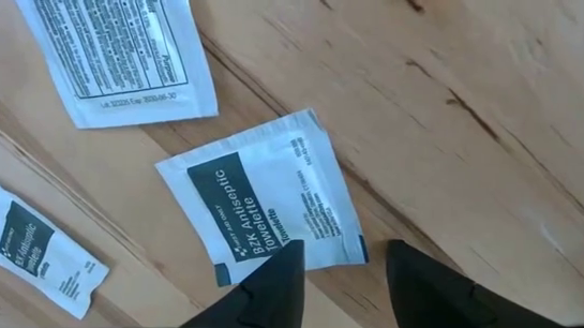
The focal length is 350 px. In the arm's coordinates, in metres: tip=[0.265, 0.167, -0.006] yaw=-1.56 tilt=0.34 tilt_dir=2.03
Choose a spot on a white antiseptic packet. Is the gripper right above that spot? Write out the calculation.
White antiseptic packet: at (121, 46)
Spot straight below the gripper: (349, 251)
Gap right in the image ≈ -0.068 m
Gap up in the image ≈ 0.059 m
Image right, in the arm's axes = (cos(yaw), sin(yaw)) = (cos(-1.56), sin(-1.56)) = (0.011, -1.000)
Image up, in the arm's axes = (-sin(yaw), cos(yaw)) = (1.000, 0.011)
Move = gap right × image right + gap up × image up = -0.068 × (0.011, -1.000) + 0.059 × (1.000, 0.011) = (0.058, 0.069) m
Goal = tip + move = (0.265, 0.167) + (0.058, 0.069) = (0.323, 0.236) m
Length of the move = √(0.058² + 0.069²) = 0.090 m
Lined up (within 0.02 m)? 0.090 ≥ 0.02, so no
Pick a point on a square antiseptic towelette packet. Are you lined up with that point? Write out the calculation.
Square antiseptic towelette packet: at (257, 183)
Spot straight below the gripper: (349, 251)
Gap right in the image ≈ -0.030 m
Gap up in the image ≈ 0.019 m
Image right, in the arm's axes = (cos(yaw), sin(yaw)) = (cos(-1.56), sin(-1.56)) = (0.011, -1.000)
Image up, in the arm's axes = (-sin(yaw), cos(yaw)) = (1.000, 0.011)
Move = gap right × image right + gap up × image up = -0.030 × (0.011, -1.000) + 0.019 × (1.000, 0.011) = (0.019, 0.030) m
Goal = tip + move = (0.265, 0.167) + (0.019, 0.030) = (0.284, 0.197) m
Length of the move = √(0.019² + 0.030²) = 0.036 m
Lined up (within 0.02 m)? 0.036 ≥ 0.02, so no
